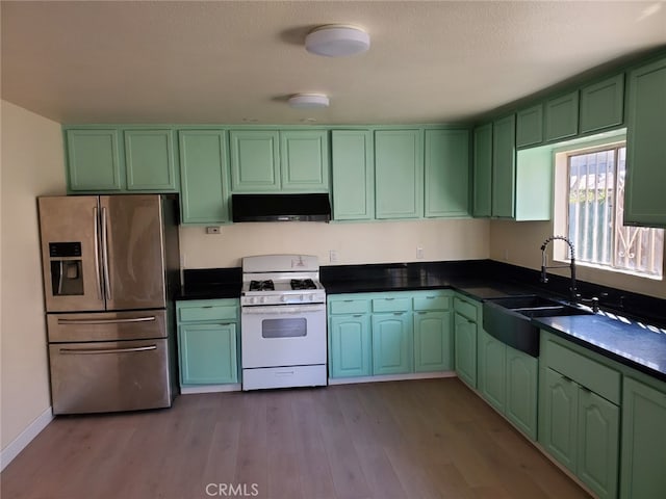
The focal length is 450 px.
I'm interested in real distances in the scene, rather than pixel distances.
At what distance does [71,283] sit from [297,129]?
7.42 ft

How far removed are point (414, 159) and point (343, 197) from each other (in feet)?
2.51

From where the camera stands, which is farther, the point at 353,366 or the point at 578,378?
the point at 353,366

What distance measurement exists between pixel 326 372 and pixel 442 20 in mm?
3030

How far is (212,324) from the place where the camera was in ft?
12.9

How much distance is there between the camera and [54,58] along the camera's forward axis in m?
2.22

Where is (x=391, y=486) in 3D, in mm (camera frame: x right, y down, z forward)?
(341, 1373, 2633)

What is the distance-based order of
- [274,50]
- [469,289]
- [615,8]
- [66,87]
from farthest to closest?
1. [469,289]
2. [66,87]
3. [274,50]
4. [615,8]

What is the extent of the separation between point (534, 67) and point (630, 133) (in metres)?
0.63

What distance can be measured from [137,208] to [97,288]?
0.70 metres

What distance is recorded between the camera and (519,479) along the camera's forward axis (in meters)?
2.66

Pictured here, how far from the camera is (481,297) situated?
11.7ft

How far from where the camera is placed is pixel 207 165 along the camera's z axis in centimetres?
406

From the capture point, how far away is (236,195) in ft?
13.5

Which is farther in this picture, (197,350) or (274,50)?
(197,350)

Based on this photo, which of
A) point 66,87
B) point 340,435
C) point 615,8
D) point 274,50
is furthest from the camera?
point 340,435

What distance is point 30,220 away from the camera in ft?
10.9

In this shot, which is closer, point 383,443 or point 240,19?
point 240,19

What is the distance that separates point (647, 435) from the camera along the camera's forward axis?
203 centimetres

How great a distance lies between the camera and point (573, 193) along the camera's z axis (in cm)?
354

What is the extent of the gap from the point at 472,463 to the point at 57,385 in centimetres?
312

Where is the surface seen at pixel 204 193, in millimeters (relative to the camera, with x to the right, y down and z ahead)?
(-1153, -500, 4074)

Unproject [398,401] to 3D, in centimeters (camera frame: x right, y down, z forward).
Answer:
(54, 126, 376)
